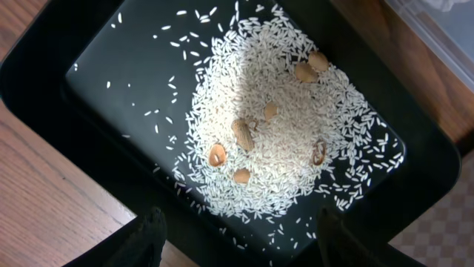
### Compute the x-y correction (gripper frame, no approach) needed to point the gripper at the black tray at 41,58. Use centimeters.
13.1 to the left, 4.8 up

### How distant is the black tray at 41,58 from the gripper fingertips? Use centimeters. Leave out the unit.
16.9

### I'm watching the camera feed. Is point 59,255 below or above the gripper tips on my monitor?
below

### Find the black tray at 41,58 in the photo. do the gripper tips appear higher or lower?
lower

